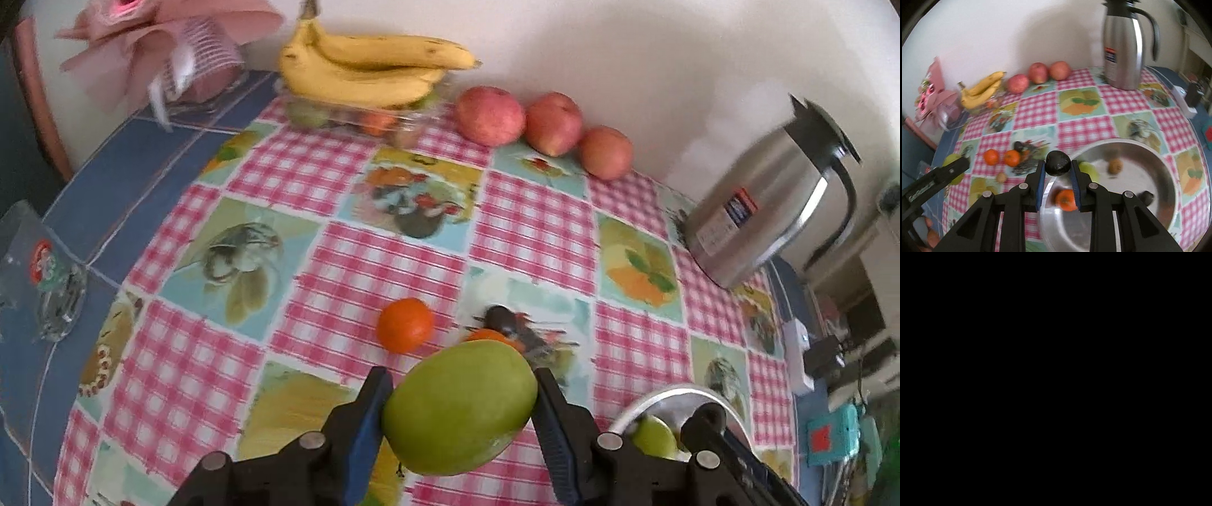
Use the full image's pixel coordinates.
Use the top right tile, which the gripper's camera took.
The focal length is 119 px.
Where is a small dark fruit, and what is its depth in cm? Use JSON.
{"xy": [1058, 163], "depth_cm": 11.2}
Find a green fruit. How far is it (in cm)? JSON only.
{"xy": [1089, 169], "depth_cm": 17.1}
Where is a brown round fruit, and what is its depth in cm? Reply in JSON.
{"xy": [1115, 166], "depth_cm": 17.1}
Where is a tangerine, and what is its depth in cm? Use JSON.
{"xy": [1067, 199], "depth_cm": 15.4}
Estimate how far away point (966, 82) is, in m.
0.408
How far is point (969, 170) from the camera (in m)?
0.264
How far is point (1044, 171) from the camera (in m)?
0.111
